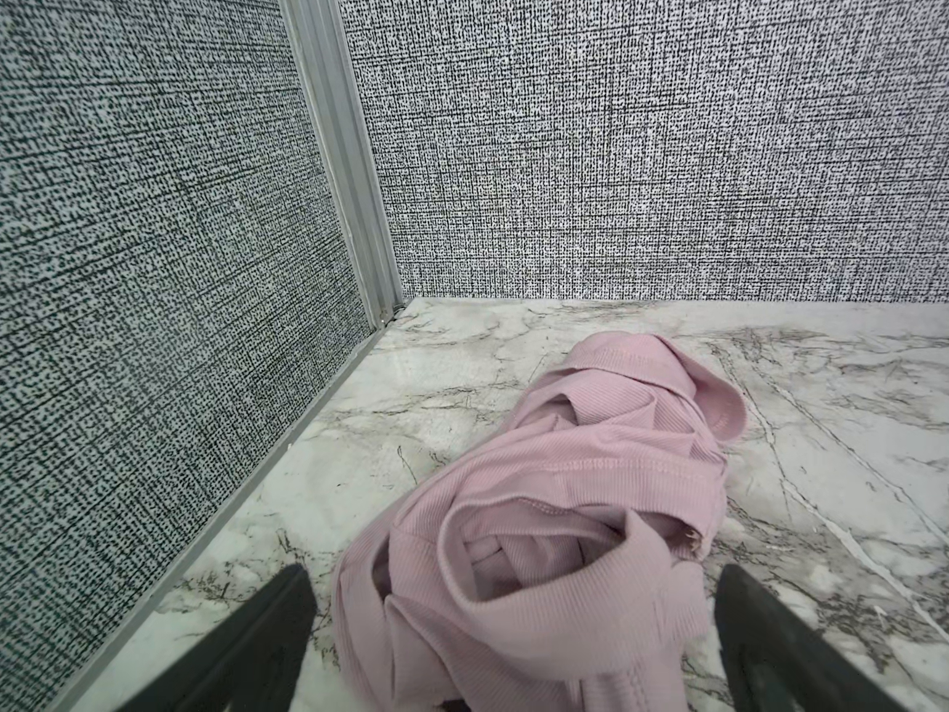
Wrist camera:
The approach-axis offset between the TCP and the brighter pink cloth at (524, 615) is 34 mm.
